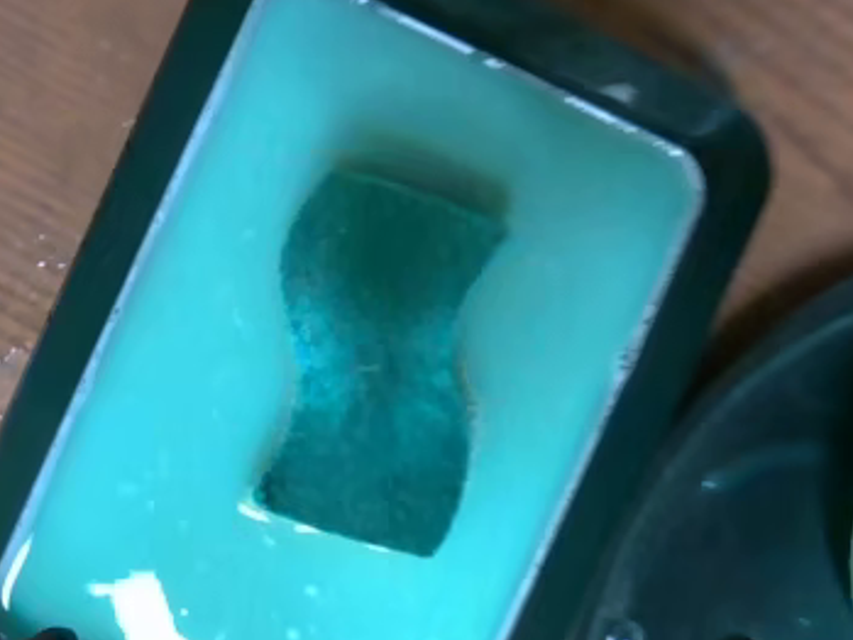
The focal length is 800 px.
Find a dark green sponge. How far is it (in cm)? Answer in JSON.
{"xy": [392, 247], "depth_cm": 25.3}
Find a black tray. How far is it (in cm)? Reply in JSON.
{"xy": [727, 567], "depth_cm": 29.1}
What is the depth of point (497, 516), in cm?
28.4
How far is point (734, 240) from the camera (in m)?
0.278
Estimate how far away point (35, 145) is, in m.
0.271
